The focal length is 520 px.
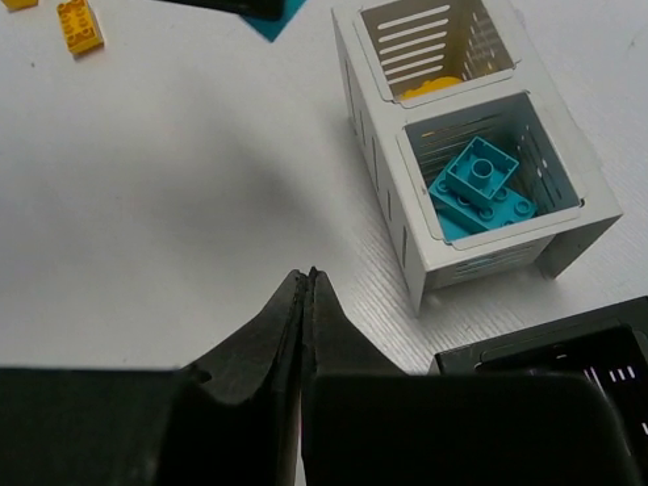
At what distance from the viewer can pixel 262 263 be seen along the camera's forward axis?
420mm

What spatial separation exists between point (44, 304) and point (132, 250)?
0.283ft

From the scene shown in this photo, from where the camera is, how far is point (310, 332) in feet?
0.320

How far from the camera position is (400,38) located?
35.7 cm

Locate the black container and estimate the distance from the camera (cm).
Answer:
[540,356], 26.3 cm

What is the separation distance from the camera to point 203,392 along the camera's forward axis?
0.138 ft

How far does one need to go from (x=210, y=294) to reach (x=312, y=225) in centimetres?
9.9

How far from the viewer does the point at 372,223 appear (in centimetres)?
41.7

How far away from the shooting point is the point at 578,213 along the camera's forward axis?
0.862 ft

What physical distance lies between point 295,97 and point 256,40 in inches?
3.19

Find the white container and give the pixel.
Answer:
(363, 120)

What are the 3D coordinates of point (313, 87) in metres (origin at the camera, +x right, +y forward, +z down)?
(-0.010, 0.469, -0.143)

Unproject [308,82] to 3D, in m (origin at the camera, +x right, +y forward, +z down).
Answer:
(-0.015, 0.471, -0.149)

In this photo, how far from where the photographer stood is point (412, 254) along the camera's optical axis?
0.299m

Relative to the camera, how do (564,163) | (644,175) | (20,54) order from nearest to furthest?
(564,163)
(644,175)
(20,54)

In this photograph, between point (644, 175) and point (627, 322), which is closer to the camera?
point (627, 322)

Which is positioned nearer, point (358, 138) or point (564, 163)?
point (564, 163)

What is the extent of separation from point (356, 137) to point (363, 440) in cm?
42.5

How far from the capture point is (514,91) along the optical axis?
0.290 metres
